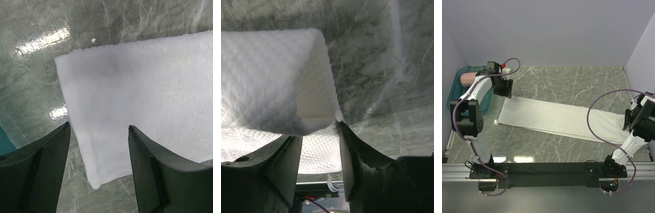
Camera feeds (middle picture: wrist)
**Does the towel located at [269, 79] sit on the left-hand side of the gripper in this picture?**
yes

